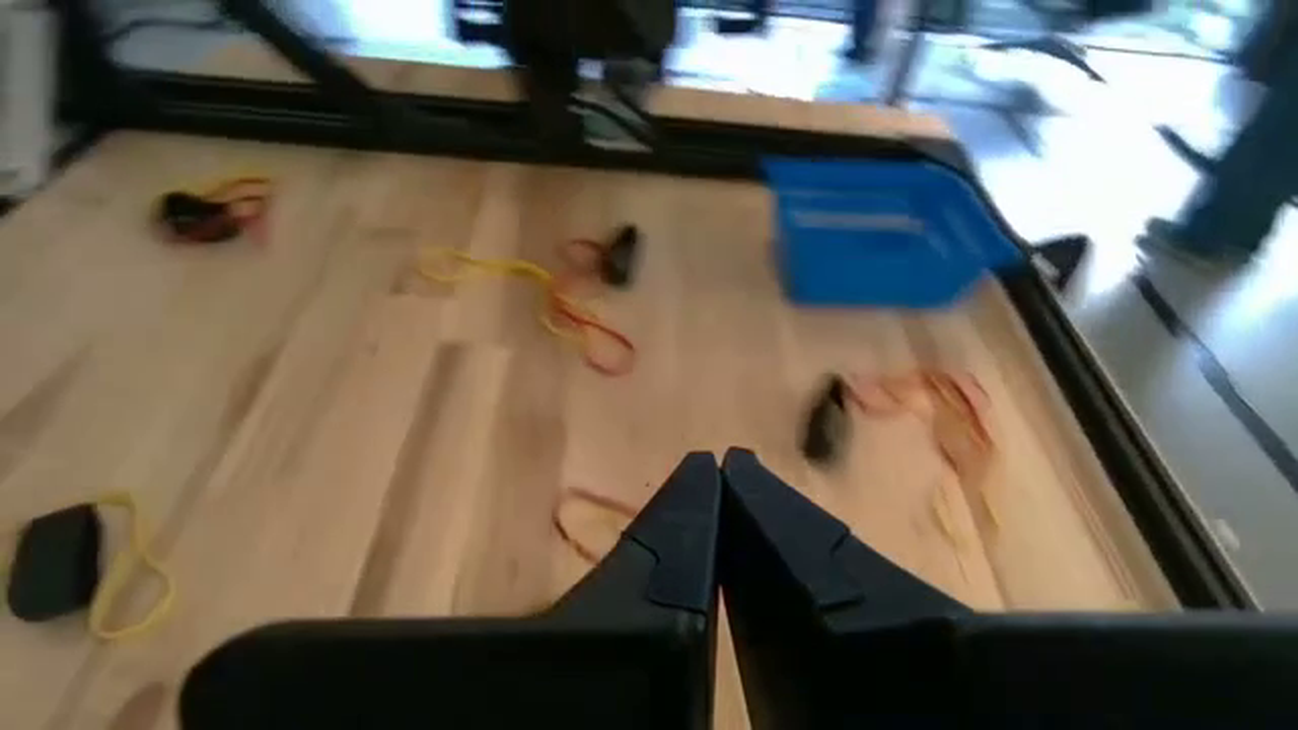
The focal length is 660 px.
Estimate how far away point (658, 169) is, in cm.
57.1
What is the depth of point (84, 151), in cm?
51.3
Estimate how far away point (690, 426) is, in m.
0.382
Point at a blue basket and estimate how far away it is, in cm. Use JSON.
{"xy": [889, 236], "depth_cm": 52.8}
